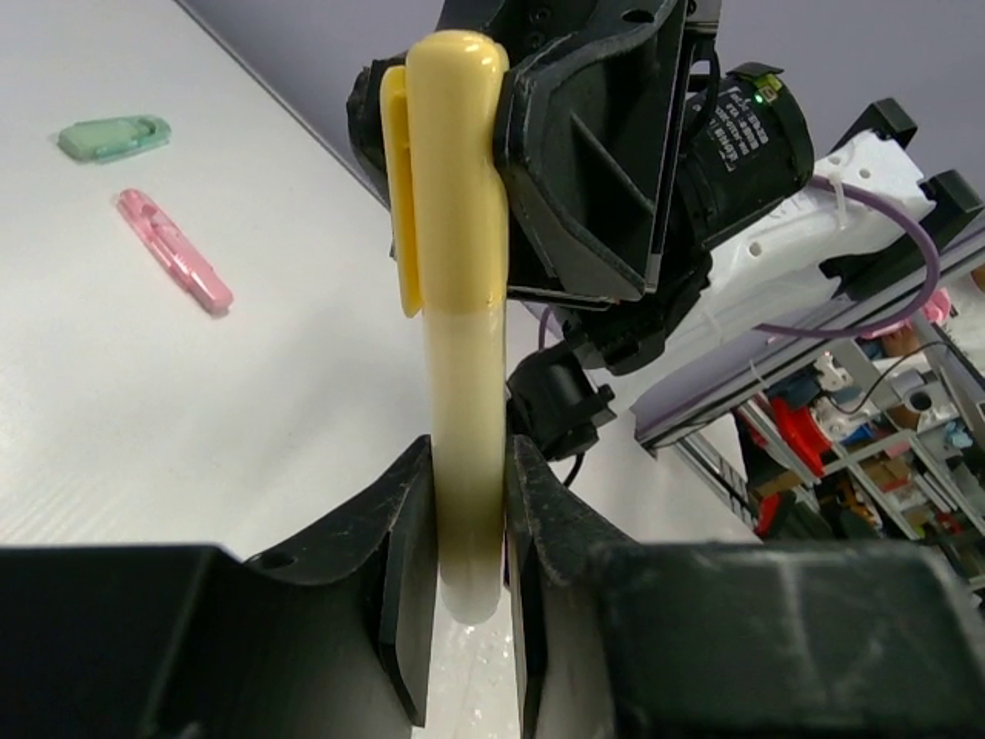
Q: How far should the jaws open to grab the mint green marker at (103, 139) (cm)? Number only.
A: 3.2
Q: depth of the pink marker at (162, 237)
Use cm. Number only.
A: 43.5
